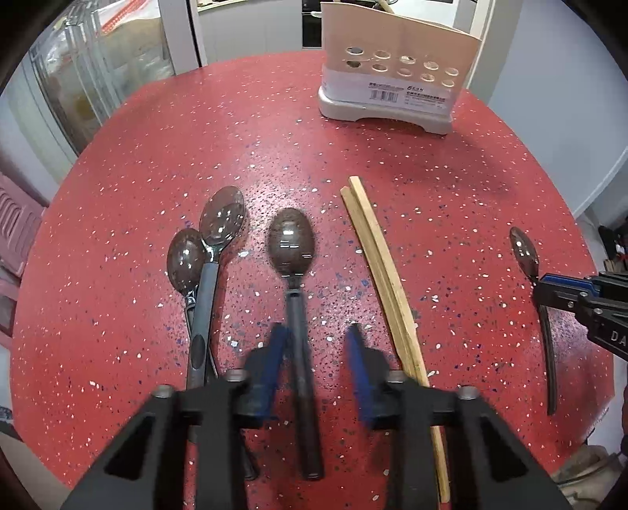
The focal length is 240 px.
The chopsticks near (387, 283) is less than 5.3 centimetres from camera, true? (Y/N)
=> N
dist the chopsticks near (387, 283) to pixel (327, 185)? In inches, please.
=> approx. 3.2 inches
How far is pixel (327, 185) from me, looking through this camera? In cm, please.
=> approx. 16.2 centimetres
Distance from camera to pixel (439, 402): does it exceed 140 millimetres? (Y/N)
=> N
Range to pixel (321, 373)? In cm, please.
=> approx. 10.9 centimetres
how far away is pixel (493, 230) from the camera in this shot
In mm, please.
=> approx. 150 millimetres
